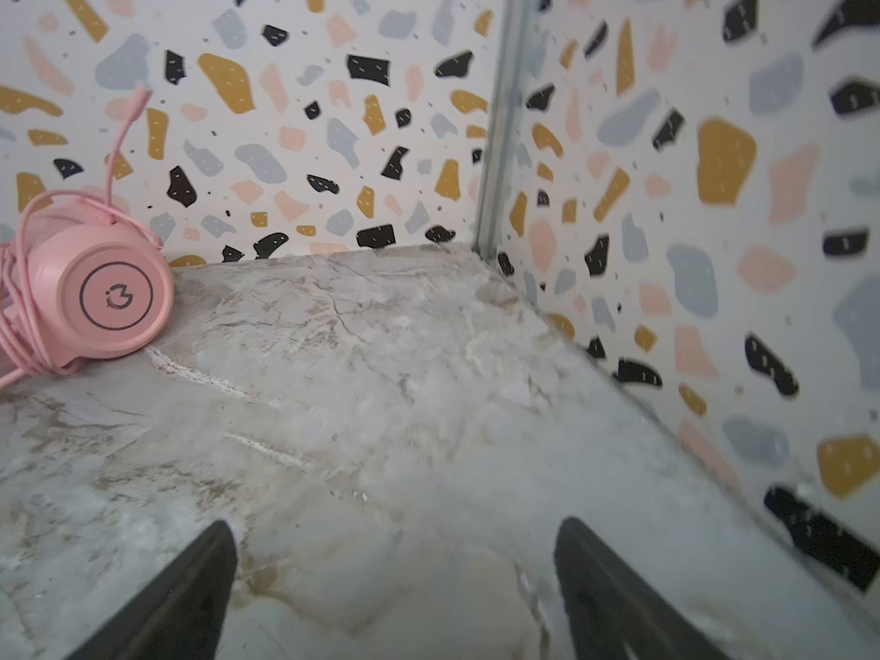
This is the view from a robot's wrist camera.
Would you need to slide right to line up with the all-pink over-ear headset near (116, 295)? nope
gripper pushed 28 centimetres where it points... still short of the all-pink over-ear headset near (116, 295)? nope
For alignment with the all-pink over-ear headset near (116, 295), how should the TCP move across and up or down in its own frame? left by 21.8 centimetres, down by 2.3 centimetres
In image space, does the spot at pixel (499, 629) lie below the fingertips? yep
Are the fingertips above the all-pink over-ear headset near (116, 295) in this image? nope
